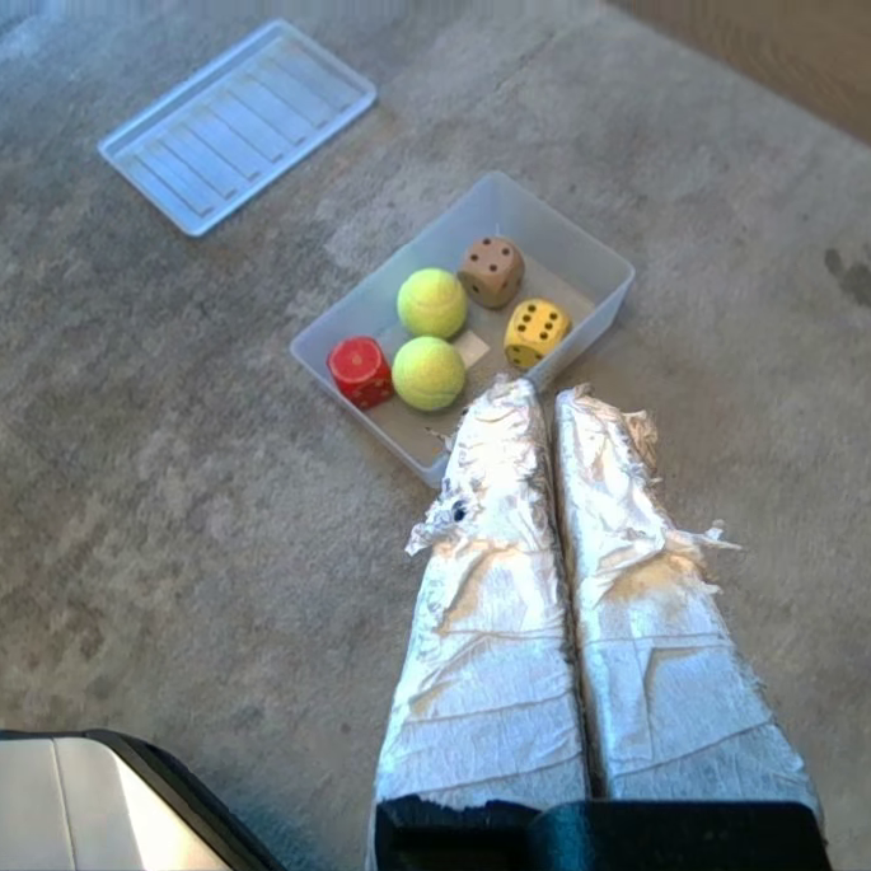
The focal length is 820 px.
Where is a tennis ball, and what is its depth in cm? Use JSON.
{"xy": [430, 377], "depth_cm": 71.8}
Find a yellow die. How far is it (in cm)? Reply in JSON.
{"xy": [538, 326], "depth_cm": 73.8}
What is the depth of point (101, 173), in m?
0.912
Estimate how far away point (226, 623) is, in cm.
70.7
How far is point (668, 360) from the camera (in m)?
0.777
